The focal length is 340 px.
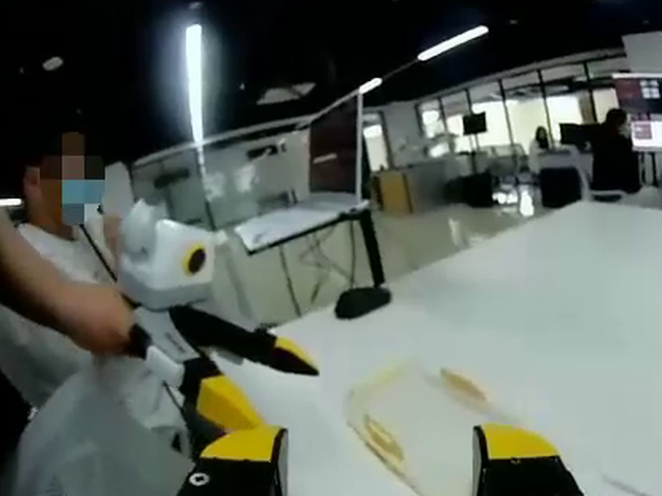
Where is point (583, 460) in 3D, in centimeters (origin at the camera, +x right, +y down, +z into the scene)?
(19.7, 17.0, 17.2)

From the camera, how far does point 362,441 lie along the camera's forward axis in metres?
0.28

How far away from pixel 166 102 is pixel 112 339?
15.476 feet

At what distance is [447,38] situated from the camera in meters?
3.73

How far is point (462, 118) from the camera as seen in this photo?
459.4cm

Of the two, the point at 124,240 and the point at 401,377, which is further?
the point at 401,377

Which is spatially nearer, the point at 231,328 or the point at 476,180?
the point at 231,328

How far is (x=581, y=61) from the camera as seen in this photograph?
370.3 centimetres

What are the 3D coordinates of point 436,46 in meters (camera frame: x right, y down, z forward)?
(1.354, -2.829, 3.904)

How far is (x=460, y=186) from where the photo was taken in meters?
4.90

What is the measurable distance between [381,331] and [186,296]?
0.31 metres

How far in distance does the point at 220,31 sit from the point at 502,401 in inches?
139.12

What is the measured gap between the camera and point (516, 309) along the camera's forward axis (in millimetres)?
432

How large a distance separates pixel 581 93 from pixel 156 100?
20.762ft

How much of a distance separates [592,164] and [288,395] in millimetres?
2943

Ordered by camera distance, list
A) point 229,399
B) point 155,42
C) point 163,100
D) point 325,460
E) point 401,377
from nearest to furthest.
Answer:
1. point 229,399
2. point 325,460
3. point 401,377
4. point 155,42
5. point 163,100

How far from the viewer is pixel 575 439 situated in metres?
0.20

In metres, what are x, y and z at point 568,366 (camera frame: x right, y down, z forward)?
(0.256, 0.128, 0.283)

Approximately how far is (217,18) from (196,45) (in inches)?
16.95

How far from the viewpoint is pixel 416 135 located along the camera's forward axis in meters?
5.48

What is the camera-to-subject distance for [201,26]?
8.047 ft

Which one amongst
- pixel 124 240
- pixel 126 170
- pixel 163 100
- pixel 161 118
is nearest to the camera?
pixel 124 240
